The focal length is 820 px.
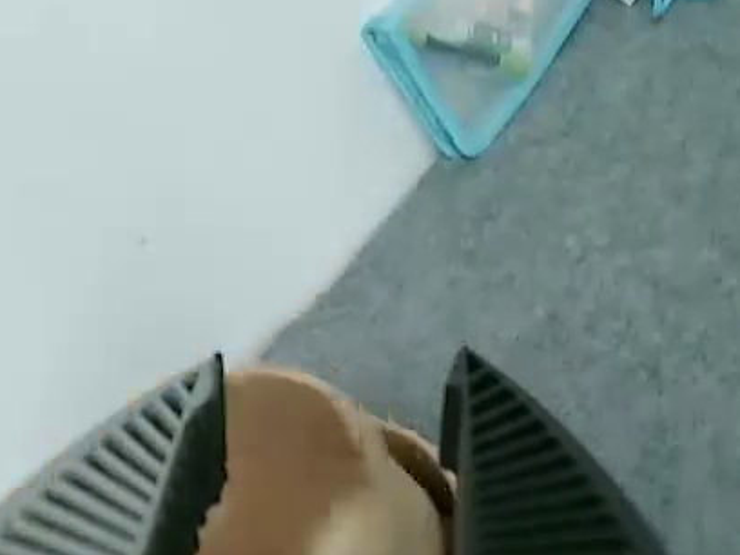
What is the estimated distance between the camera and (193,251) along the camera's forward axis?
0.462m

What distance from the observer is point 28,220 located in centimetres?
38.9

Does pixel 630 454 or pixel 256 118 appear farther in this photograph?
pixel 256 118

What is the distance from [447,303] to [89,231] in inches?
7.40

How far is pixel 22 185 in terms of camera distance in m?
0.378

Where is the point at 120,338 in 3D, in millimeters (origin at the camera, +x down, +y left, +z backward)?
(34, 137, -446)

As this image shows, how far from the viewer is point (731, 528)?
0.311 meters

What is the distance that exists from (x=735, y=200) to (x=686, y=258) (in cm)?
3.8

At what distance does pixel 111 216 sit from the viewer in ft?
1.389

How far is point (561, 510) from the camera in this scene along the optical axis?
0.092 metres

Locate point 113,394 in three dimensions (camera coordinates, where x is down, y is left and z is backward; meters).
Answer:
(0.065, 0.142, -0.449)

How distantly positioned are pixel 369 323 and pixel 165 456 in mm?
289

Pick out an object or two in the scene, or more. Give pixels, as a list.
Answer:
- brown paper cup (307, 526)

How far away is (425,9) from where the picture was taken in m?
0.488

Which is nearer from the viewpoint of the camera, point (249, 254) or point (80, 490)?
point (80, 490)

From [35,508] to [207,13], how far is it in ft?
1.214

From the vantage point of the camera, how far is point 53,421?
0.435 m

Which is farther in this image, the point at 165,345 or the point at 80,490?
the point at 165,345
